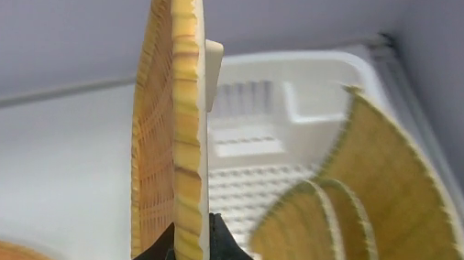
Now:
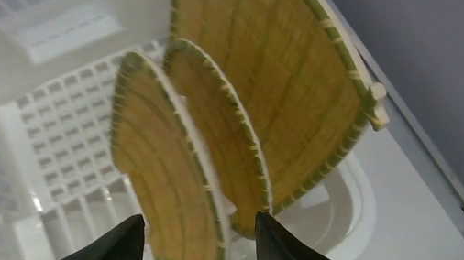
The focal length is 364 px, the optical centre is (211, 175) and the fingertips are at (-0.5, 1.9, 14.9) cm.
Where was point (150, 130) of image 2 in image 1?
[292, 230]
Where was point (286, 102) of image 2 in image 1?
[399, 245]
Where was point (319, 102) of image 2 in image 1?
[426, 255]
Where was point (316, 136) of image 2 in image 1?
out of view
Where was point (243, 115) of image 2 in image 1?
[368, 245]
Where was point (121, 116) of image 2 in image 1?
[275, 214]
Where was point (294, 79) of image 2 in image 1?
[412, 233]
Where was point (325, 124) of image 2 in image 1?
out of view
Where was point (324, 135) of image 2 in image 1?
out of view
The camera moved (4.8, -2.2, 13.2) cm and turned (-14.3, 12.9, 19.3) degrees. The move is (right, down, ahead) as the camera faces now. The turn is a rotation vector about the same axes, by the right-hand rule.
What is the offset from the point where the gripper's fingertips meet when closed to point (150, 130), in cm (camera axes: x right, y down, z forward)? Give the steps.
Same point in image 1: (292, 230)
Lens distortion: small
With the camera's turn undone = (292, 230) rotated by (14.3, -12.9, -19.3) degrees = (208, 124)
Shift in x = 208 - 150 = 58 px
Pixels from centre = 208 - 211 = -3 px
Depth = (focal length · move right - pixels from centre · move ahead) / shift = (364 · 4.8 - (-3) · 13.2) / 58 = (1747.2 - (-39.6)) / 58 = 1786.8 / 58 = 30.8 cm
Right of the camera = (x - centre x) · depth / focal length = (150 - 211) · 30.8 / 364 = -5.2 cm
Down from the camera = (y - centre y) · depth / focal length = (130 - 175) · 30.8 / 364 = -3.8 cm
From the fingertips = (right, down, depth) - fingertips = (-5.2, -3.8, 30.8) - (-0.5, 1.9, 14.9) = (-4.7, -5.7, 15.9) cm
Between the fingers? no
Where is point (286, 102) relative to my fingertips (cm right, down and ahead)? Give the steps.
Same point in image 1: (399, 245)
Lens distortion: small, but the parallax is too slight for a reliable depth
Depth by eye ≈ 27.0 cm
Right of the camera = (x - centre x) · depth / focal length = (286 - 211) · 27.0 / 364 = 5.6 cm
Down from the camera = (y - centre y) · depth / focal length = (102 - 175) · 27.0 / 364 = -5.4 cm
From the fingertips = (right, down, depth) - fingertips = (5.6, -5.4, 27.0) - (-0.5, 1.9, 14.9) = (6.1, -7.3, 12.1) cm
Between the fingers? no
